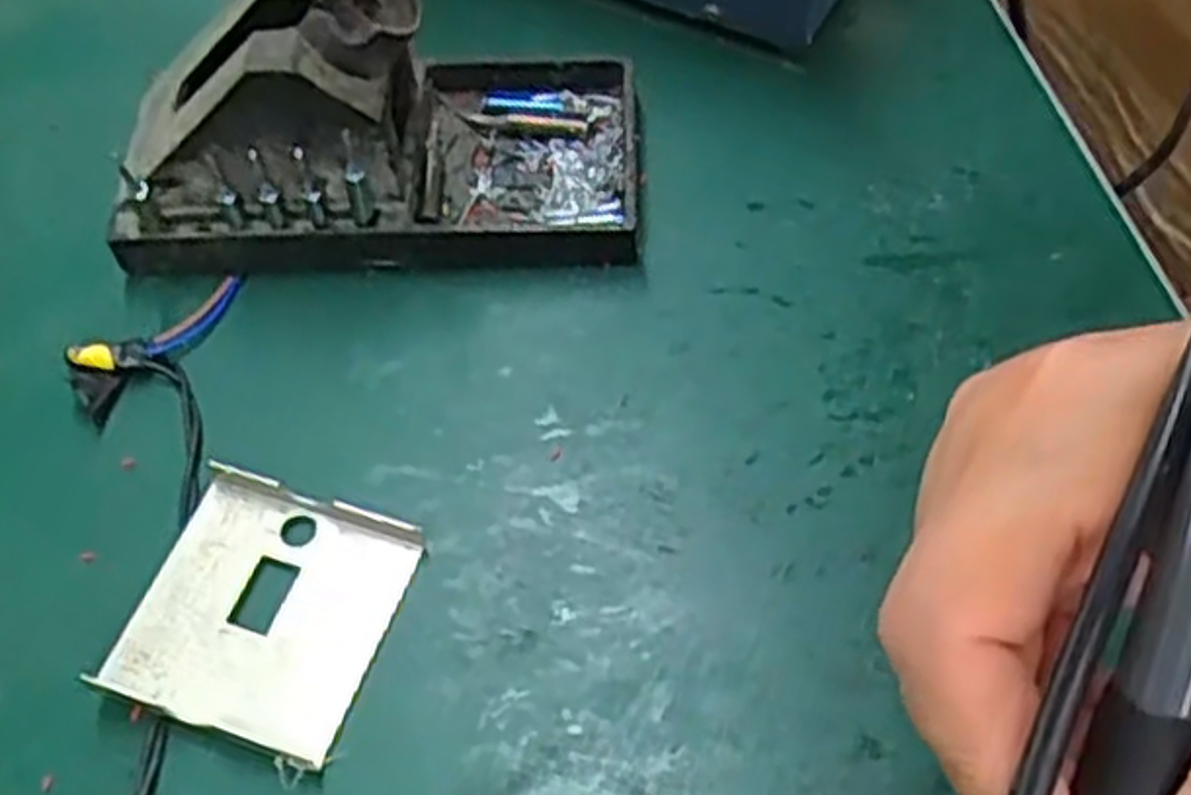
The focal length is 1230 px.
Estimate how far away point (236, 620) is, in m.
0.323
